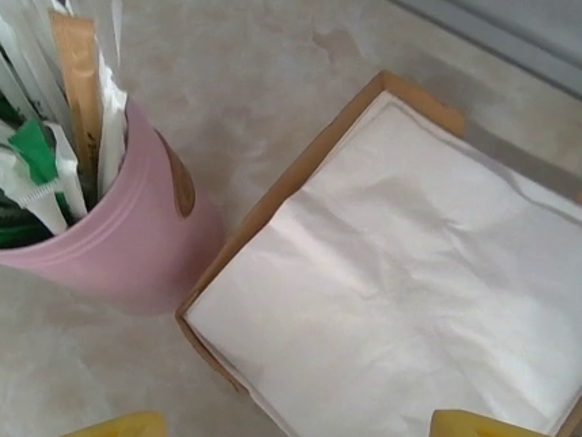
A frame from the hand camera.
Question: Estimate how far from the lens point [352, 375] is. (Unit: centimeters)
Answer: Approximately 30.0 cm

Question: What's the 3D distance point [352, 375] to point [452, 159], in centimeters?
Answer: Approximately 14.9 cm

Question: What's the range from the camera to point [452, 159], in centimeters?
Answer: Approximately 34.1 cm

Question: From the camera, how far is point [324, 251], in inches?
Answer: Approximately 12.9 in

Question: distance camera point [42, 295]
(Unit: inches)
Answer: Approximately 15.6 in

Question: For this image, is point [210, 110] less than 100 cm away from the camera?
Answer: Yes

